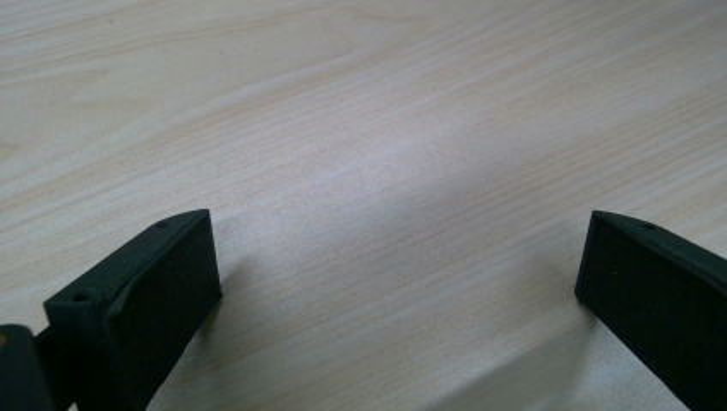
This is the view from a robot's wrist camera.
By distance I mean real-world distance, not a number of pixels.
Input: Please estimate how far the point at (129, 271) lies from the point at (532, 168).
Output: 0.136m
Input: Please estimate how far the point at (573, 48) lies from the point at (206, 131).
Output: 0.168m
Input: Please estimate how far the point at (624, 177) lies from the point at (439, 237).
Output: 0.078m
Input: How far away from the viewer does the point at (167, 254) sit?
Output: 0.077m
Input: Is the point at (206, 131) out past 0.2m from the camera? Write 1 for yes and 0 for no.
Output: 0
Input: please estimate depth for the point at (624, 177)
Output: 0.143m
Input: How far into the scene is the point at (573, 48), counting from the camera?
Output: 0.171m
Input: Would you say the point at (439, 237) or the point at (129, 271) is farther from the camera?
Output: the point at (439, 237)
